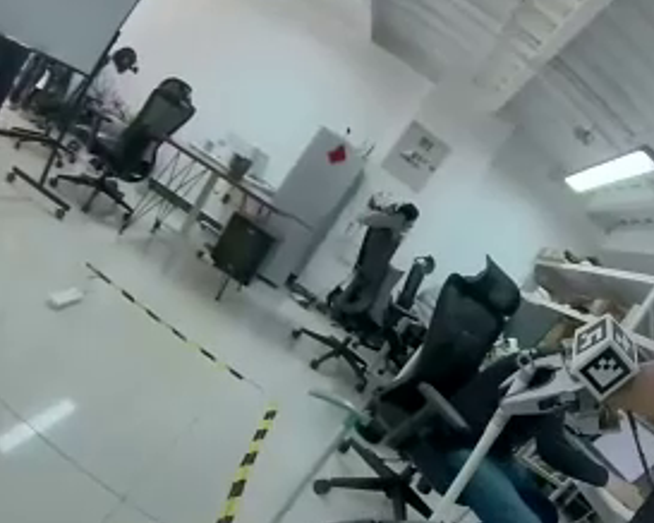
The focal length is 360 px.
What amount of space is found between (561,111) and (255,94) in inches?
122.26

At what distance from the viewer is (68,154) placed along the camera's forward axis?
10.854ft

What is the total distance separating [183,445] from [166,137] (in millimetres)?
2362

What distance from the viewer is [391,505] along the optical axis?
1.429 meters

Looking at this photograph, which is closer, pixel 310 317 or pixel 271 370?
pixel 271 370

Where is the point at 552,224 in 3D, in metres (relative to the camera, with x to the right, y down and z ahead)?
(2.573, -0.532, 3.793)

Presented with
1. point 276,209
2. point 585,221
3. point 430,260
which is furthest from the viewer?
point 585,221

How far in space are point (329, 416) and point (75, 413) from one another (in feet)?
4.382

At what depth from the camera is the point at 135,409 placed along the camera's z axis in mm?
1173

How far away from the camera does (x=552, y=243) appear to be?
3.791 m

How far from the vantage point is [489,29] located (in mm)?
2838

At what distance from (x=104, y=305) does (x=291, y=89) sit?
3.172 meters

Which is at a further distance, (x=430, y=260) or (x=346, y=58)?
(x=346, y=58)

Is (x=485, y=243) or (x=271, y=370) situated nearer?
(x=271, y=370)

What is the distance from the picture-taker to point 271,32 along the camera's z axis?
3.951 meters

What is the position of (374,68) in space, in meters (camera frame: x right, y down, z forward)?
(0.486, -2.164, 3.947)

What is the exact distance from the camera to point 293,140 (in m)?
3.985

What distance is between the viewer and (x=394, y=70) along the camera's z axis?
3942mm

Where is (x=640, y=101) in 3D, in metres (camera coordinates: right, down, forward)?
(2.243, -1.333, 2.117)

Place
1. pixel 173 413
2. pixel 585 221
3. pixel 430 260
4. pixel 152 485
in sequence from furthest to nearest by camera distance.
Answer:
pixel 585 221, pixel 430 260, pixel 173 413, pixel 152 485

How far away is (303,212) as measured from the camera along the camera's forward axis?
360.5 cm

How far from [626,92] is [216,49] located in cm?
396.0

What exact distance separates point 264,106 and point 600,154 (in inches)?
136.35
